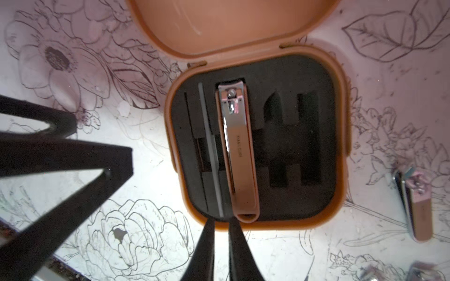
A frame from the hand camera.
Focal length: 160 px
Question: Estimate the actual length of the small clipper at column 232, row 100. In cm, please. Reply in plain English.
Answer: Around 8.8 cm long.

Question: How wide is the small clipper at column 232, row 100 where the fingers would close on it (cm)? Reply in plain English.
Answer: That'd be about 1.9 cm.

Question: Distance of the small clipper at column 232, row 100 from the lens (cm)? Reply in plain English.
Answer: Roughly 9.5 cm.

